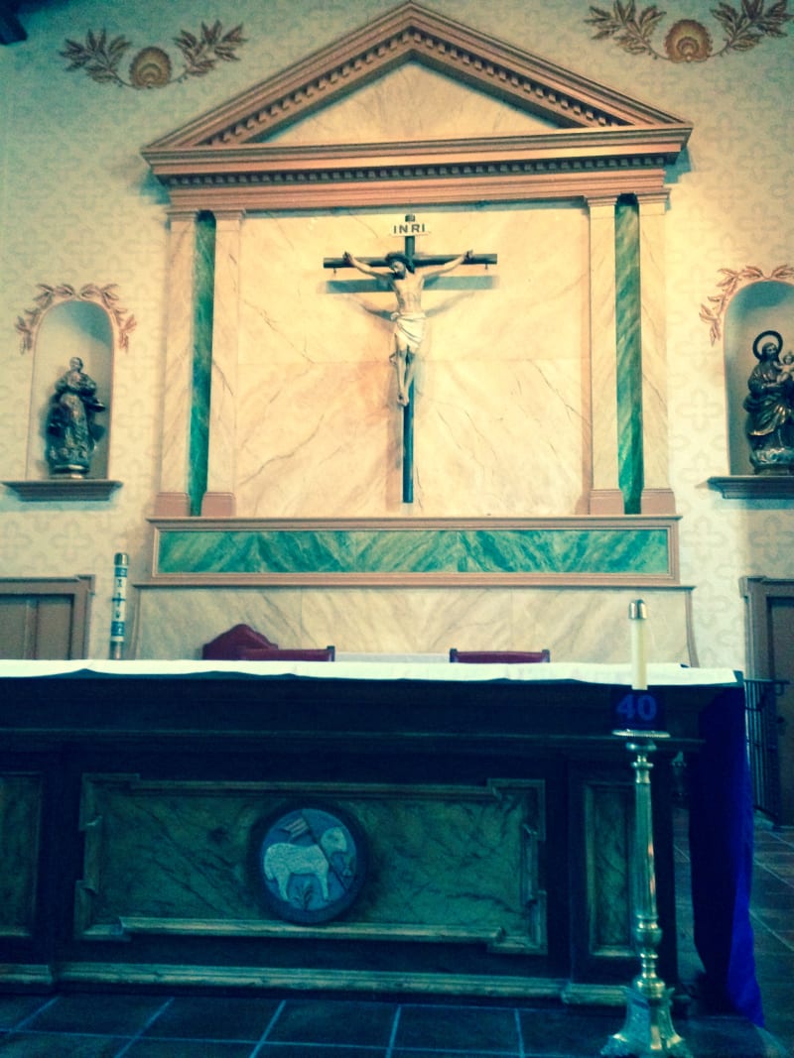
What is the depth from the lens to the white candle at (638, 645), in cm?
235.7
